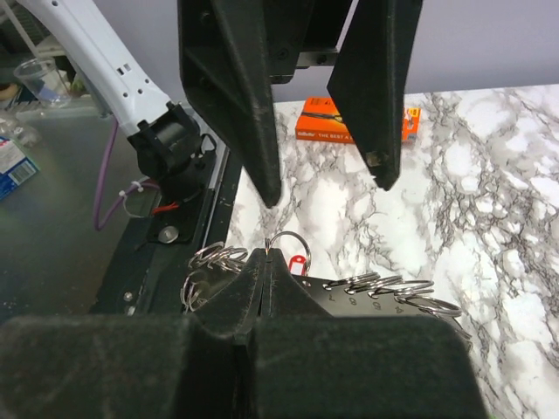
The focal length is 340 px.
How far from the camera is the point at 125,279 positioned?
1.522 feet

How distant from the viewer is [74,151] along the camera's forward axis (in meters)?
0.679

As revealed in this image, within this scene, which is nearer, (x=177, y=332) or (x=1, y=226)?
(x=177, y=332)

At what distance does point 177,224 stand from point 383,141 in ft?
1.347

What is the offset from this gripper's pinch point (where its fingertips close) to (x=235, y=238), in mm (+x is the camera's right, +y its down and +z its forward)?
(-60, 19, 341)

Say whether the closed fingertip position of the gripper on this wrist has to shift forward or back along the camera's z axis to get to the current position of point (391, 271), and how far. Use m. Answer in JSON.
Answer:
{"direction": "forward", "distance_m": 0.276}

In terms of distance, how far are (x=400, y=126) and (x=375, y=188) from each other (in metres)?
0.379

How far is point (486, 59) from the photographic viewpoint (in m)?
0.641

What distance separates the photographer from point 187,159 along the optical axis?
48.1 centimetres

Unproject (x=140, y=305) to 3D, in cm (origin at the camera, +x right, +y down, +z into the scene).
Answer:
(-18.1, 12.0, 43.6)

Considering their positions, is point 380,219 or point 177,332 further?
point 380,219

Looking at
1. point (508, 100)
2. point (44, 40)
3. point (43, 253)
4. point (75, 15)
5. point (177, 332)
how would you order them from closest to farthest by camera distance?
point (177, 332) → point (75, 15) → point (43, 253) → point (508, 100) → point (44, 40)

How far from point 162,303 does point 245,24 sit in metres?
0.390

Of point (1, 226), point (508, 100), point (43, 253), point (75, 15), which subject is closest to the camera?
point (75, 15)

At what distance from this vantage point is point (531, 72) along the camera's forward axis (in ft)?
2.140

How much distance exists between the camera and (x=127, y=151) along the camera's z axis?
2.145ft

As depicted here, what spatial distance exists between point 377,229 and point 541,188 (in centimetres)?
24.3

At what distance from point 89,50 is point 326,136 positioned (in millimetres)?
367

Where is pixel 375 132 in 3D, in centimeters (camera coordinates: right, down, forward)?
(4.3, -3.7, 15.9)

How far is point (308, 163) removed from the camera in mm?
572

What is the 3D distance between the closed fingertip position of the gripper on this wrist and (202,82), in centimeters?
8.9

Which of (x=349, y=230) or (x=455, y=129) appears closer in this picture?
(x=349, y=230)

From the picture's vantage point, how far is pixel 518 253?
419mm

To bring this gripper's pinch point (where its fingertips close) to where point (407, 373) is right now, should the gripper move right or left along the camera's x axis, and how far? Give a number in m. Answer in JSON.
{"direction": "right", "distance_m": 0.017}

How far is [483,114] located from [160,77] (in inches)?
25.03

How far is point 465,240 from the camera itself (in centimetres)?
44.0

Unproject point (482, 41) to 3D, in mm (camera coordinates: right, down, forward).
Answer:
(366, -310, 618)
